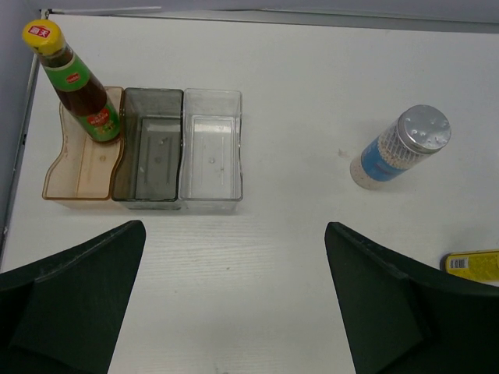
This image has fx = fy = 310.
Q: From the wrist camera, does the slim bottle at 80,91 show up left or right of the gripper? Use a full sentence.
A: With respect to the fingers, the slim bottle at 80,91 is located on the left.
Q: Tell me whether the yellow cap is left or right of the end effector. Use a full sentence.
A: To bring the tool in line with the yellow cap, nudge it left.
